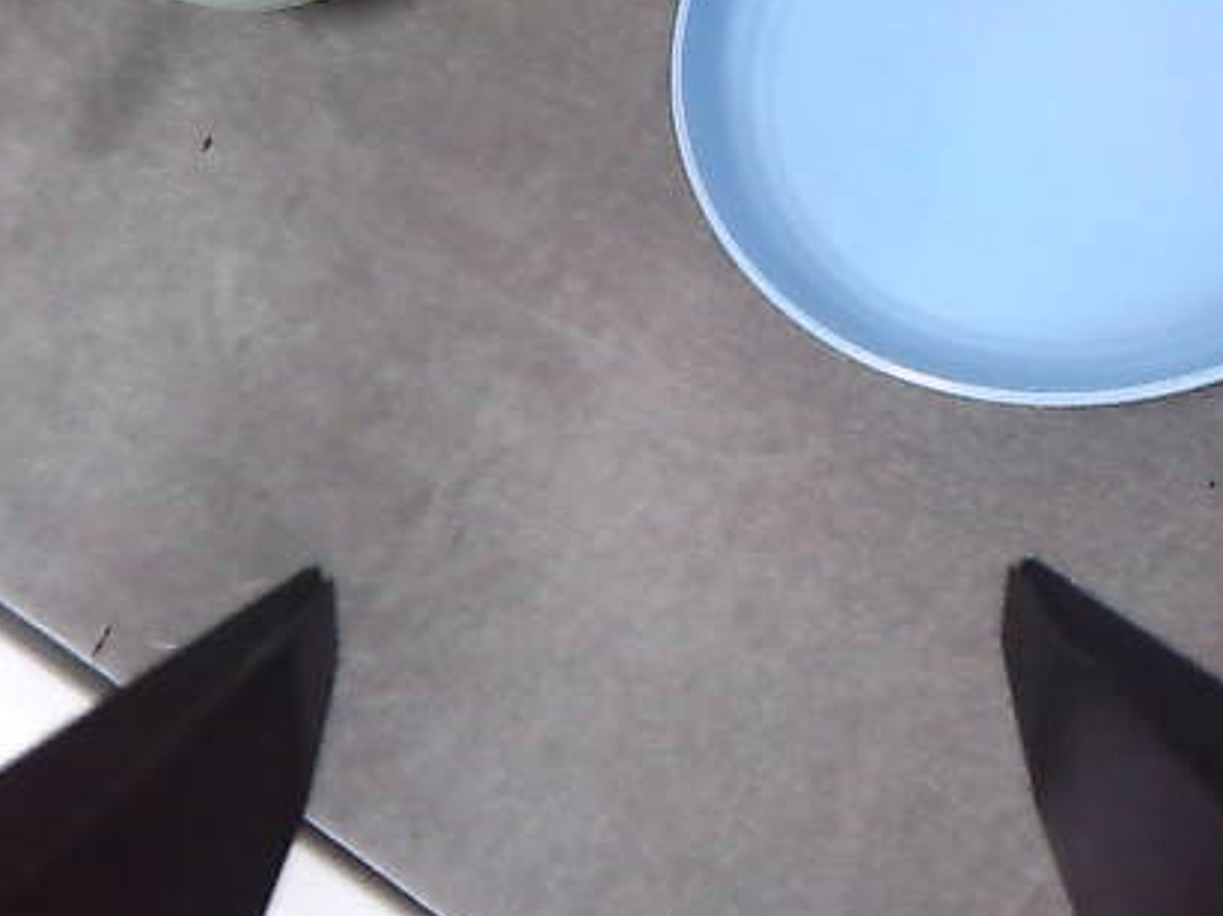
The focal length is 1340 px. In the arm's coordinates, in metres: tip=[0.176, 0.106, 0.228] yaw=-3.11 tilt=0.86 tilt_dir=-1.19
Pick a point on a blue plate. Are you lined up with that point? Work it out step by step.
Blue plate: at (1102, 25)
Where the gripper would land if lowered straight down: (1008, 779)
Gap right in the picture ≈ 0.043 m
Gap up in the picture ≈ 0.184 m
Picture right, in the arm's axes = (cos(yaw), sin(yaw)) = (cos(-3.11), sin(-3.11)) = (-1.000, -0.032)
Picture up, in the arm's axes = (-sin(yaw), cos(yaw)) = (0.032, -1.000)
Move = gap right × picture right + gap up × picture up = 0.043 × (-1.000, -0.032) + 0.184 × (0.032, -1.000) = (-0.037, -0.185) m
New position = tip + move = (0.176, 0.106) + (-0.037, -0.185) = (0.139, -0.079) m
Length of the move = √((-0.037)² + (-0.185)²) = 0.189 m
Lined up (within 0.02 m)? 0.189 ≥ 0.02, so no
